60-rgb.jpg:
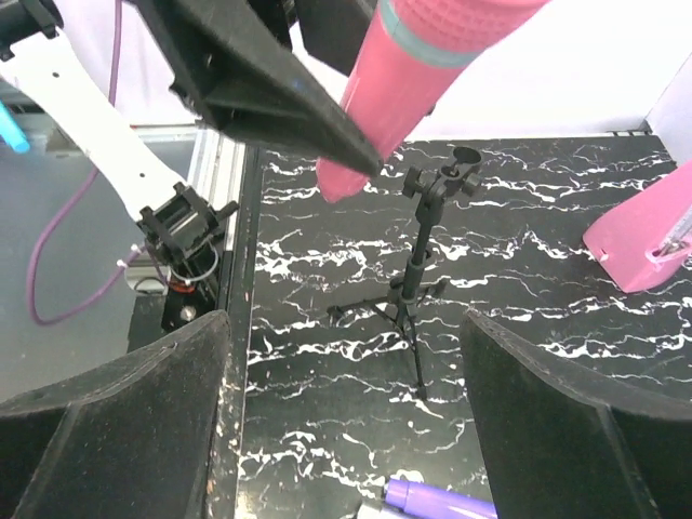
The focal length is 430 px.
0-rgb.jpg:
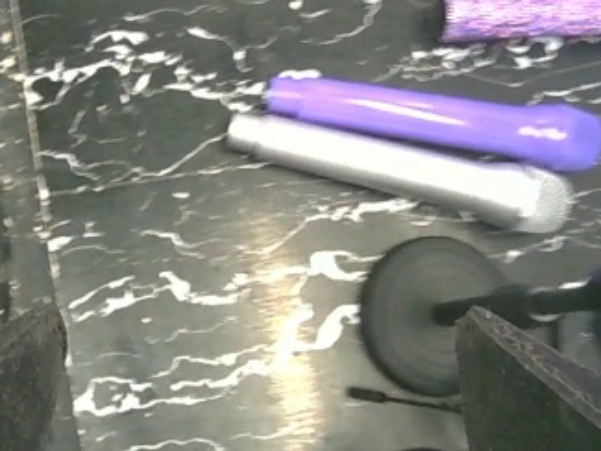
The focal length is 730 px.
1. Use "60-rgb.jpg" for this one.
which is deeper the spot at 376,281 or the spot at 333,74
The spot at 333,74.
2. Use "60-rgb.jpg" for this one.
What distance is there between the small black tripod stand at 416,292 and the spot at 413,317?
About 5 centimeters.
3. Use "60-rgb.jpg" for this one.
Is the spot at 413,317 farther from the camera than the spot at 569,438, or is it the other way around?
The spot at 413,317.
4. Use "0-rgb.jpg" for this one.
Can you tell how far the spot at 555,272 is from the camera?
About 53 centimeters.
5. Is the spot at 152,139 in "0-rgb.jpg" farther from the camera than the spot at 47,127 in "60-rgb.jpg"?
No.
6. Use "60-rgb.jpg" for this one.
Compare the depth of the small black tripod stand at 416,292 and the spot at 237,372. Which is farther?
The spot at 237,372.
